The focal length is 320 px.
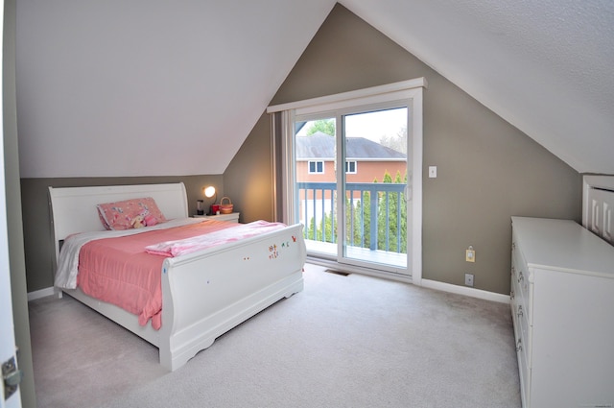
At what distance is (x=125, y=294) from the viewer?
7.44ft

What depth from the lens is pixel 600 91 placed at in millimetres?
1120

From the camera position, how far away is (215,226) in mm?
3510

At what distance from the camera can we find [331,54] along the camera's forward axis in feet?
12.5

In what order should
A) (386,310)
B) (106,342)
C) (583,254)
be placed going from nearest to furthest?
(583,254), (106,342), (386,310)

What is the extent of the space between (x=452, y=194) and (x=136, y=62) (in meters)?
3.09

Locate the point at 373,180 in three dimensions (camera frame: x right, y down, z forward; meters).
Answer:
(0.78, -0.27, 3.76)

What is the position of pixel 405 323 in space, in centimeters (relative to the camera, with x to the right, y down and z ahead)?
(77, 94, 252)

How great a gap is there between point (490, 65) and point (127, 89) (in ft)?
9.50

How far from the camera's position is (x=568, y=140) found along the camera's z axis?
1.95 m

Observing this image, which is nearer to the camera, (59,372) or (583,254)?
(583,254)

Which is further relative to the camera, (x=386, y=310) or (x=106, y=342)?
(x=386, y=310)

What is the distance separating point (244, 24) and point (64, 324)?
10.1ft

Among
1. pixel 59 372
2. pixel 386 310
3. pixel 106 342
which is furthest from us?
pixel 386 310

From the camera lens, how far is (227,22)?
2.99 m

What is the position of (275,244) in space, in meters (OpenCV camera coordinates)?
(-0.27, 0.35, 2.80)

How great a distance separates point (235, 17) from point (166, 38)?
0.69 metres

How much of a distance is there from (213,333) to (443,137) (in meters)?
2.64

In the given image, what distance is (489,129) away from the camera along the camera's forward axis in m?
2.83

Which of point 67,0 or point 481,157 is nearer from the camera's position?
point 67,0

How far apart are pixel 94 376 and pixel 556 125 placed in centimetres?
312

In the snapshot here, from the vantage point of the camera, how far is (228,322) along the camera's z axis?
7.69ft

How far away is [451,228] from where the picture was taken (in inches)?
122
